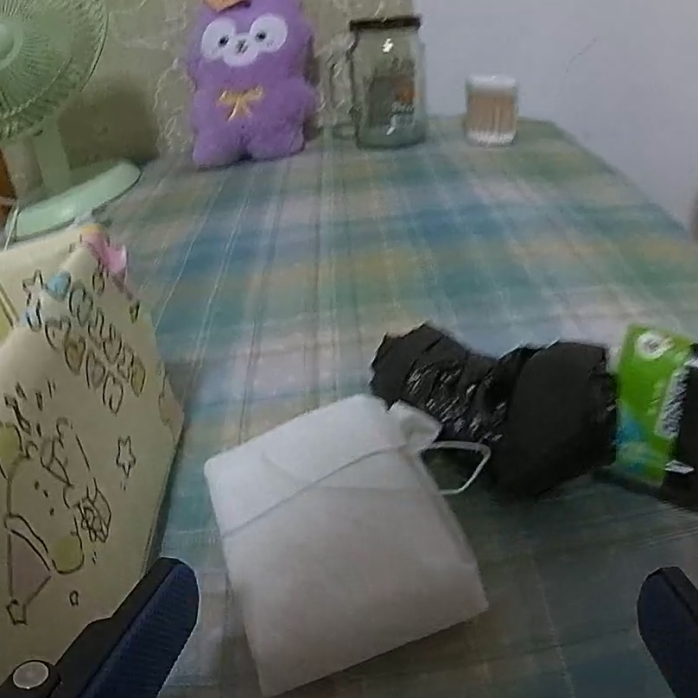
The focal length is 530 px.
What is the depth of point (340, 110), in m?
0.560
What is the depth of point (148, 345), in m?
0.180
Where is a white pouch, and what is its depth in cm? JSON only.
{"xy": [348, 557], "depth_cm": 14.7}
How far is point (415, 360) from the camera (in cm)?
20.4
